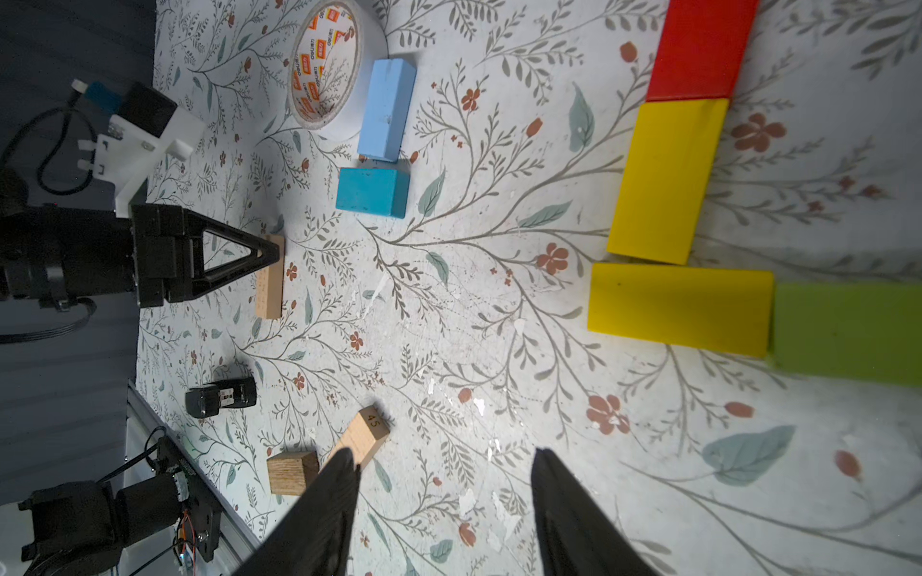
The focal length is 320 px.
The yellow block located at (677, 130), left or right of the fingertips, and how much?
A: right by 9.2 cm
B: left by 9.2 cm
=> A: right by 9.2 cm
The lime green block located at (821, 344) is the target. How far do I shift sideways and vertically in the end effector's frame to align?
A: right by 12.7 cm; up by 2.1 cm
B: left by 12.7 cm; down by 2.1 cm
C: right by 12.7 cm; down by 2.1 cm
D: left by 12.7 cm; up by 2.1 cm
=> A: right by 12.7 cm; up by 2.1 cm
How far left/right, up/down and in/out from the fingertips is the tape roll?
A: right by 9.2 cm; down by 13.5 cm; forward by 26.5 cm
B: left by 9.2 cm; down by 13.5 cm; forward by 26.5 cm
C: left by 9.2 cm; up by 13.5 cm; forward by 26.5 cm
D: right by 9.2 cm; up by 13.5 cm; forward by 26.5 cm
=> C: left by 9.2 cm; up by 13.5 cm; forward by 26.5 cm
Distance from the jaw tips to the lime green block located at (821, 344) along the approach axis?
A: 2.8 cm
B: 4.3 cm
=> A: 2.8 cm
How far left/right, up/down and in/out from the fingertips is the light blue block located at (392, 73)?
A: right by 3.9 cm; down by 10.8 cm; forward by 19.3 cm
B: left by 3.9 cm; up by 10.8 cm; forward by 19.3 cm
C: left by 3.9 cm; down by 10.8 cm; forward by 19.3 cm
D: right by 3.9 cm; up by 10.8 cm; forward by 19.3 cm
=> B: left by 3.9 cm; up by 10.8 cm; forward by 19.3 cm
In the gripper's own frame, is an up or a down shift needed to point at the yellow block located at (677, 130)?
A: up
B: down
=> A: up
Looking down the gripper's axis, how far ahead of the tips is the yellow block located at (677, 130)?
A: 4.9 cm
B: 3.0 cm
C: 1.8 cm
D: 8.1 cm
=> D: 8.1 cm
